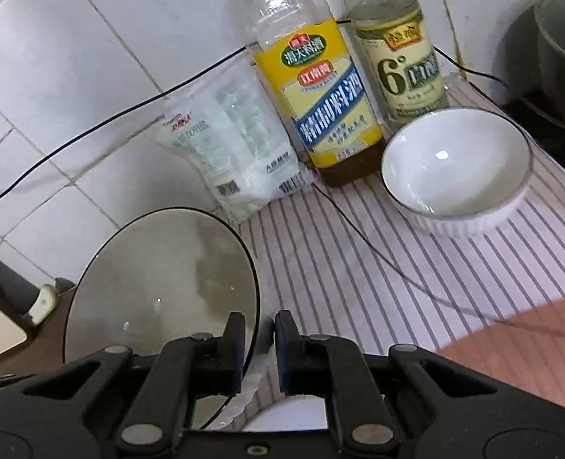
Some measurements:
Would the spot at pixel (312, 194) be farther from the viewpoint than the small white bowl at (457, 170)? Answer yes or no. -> Yes
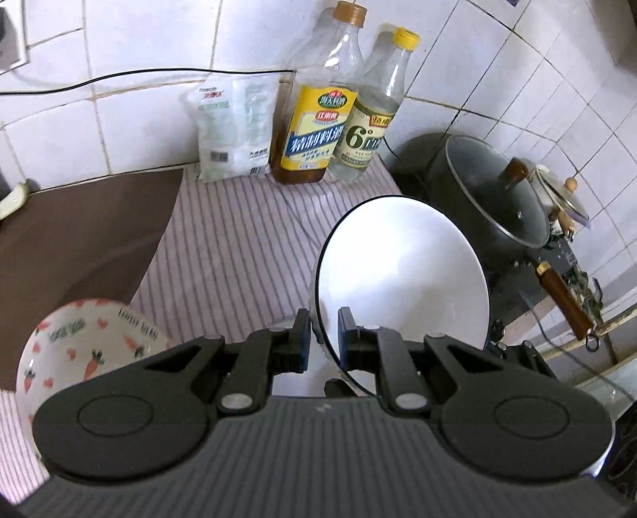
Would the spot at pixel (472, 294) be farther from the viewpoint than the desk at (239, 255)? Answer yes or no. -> No
